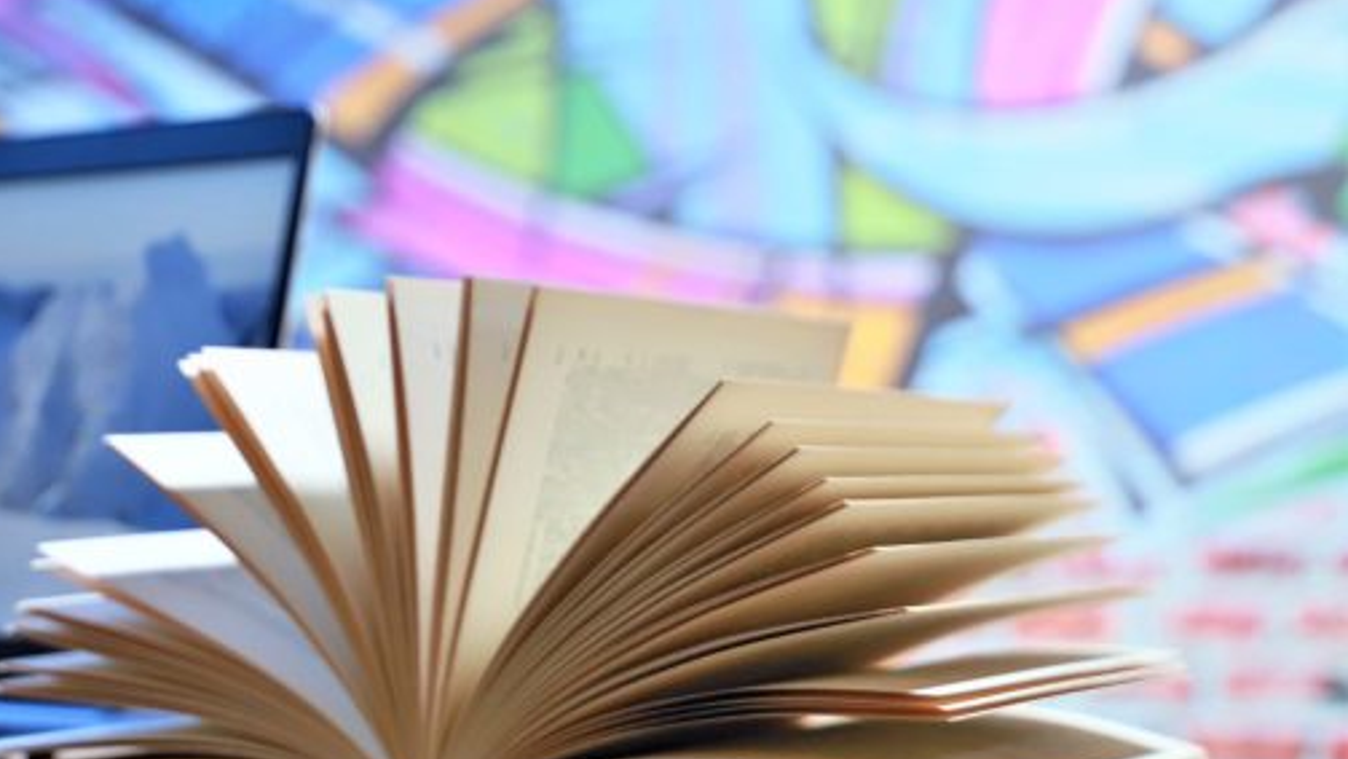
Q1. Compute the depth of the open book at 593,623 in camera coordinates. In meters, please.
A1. 0.75 meters.

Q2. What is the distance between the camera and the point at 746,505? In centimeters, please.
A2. 73 centimeters.

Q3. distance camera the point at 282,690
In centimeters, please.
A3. 77 centimeters.

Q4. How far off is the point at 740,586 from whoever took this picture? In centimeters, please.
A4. 74 centimeters.

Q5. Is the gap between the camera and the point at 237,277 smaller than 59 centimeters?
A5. No.

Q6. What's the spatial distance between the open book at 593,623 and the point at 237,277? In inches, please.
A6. 9 inches.

